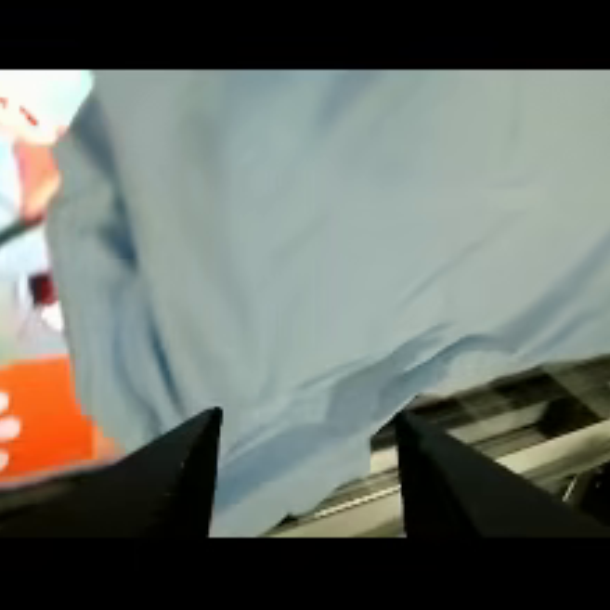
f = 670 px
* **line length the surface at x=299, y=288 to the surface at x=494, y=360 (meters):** 0.23
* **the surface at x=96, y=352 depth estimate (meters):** 0.33
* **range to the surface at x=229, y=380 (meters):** 0.39
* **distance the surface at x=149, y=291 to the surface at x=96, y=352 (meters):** 0.04
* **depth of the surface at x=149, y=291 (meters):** 0.33
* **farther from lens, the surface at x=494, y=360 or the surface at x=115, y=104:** surface at x=494, y=360
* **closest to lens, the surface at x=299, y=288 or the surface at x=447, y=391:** surface at x=299, y=288
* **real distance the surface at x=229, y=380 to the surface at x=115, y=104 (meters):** 0.17
